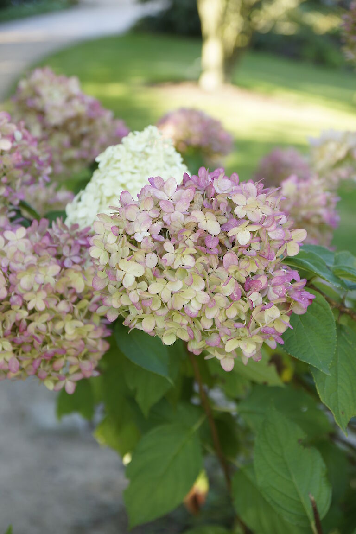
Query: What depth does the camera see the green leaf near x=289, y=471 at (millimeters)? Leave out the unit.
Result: 667
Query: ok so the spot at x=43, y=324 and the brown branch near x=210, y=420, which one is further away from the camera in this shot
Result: brown branch near x=210, y=420
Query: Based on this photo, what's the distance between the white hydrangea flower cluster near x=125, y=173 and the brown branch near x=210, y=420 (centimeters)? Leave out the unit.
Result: 24.2
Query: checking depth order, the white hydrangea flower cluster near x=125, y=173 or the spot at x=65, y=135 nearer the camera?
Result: white hydrangea flower cluster near x=125, y=173
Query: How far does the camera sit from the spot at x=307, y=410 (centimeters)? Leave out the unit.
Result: 77.4
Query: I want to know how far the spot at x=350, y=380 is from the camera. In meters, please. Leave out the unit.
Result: 0.599
